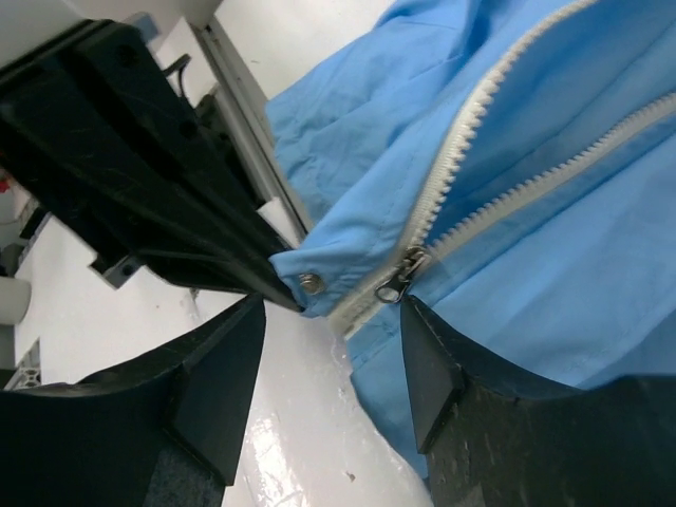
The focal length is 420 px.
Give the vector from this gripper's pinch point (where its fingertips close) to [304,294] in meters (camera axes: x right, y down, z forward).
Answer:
(-0.011, -0.002, 0.014)

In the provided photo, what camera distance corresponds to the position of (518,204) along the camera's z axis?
0.476ft

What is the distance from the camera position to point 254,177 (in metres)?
0.409

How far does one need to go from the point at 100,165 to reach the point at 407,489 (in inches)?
9.26

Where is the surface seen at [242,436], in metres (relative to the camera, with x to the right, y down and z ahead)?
(-0.030, 0.054, 0.120)

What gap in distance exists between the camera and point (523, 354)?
139 mm

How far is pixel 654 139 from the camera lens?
0.152m

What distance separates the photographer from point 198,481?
0.085m

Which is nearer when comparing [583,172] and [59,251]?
[583,172]

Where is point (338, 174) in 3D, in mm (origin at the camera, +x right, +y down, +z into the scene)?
(-6, -52, 288)

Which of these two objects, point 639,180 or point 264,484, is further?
point 264,484

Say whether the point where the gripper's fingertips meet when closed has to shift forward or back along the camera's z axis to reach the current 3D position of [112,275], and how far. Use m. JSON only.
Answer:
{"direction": "forward", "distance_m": 0.042}

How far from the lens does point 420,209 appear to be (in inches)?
5.36

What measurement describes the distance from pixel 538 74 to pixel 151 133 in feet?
0.469

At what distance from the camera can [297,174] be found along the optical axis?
299 millimetres

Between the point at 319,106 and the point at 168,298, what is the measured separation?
0.940 ft

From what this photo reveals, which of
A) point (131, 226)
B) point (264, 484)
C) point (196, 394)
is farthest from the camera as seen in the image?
point (264, 484)

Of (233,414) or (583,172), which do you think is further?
(583,172)

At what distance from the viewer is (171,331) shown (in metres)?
0.439

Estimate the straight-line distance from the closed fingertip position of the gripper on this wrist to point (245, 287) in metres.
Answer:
0.051

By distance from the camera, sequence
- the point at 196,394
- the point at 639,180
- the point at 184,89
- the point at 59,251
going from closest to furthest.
1. the point at 196,394
2. the point at 639,180
3. the point at 184,89
4. the point at 59,251

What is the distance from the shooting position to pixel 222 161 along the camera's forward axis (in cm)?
17.1

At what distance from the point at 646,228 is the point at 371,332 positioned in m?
0.105

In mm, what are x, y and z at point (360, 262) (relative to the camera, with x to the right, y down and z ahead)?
(5, 4, 144)

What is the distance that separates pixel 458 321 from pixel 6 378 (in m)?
0.876

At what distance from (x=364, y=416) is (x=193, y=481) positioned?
0.206 m

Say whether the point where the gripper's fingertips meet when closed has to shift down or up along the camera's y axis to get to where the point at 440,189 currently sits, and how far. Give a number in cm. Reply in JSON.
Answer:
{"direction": "up", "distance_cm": 3.9}
